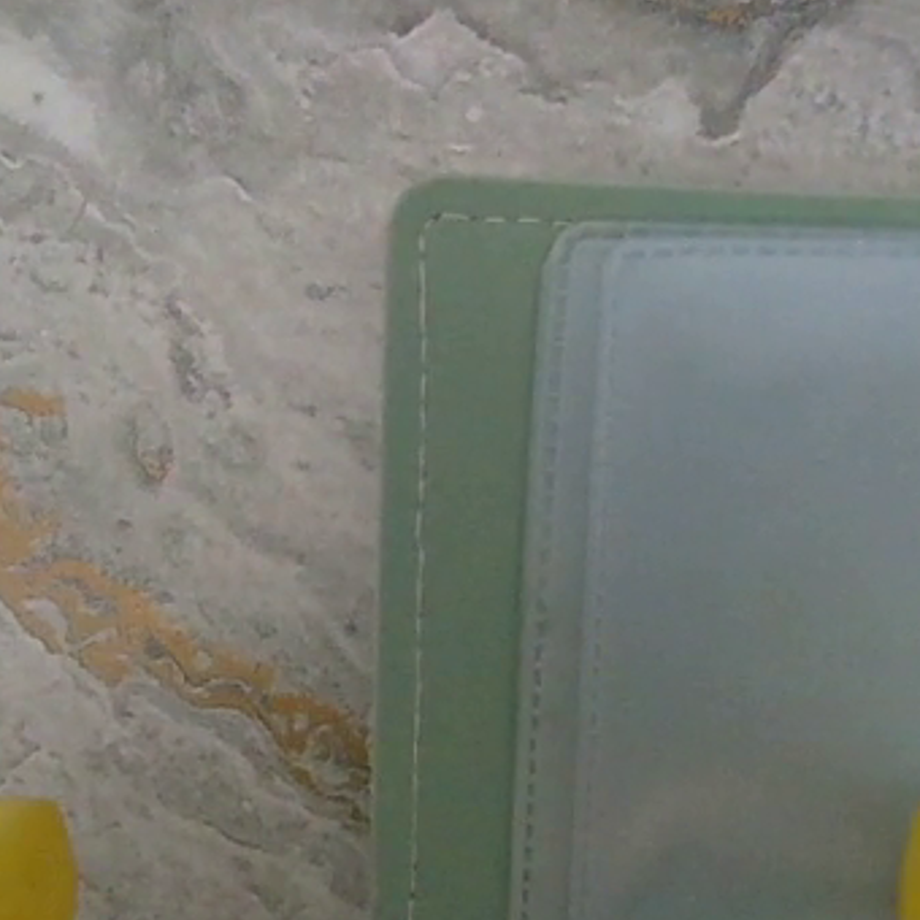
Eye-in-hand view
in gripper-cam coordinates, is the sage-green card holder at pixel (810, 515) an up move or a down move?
up

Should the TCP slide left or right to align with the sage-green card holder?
right

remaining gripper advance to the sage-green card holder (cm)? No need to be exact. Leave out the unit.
1

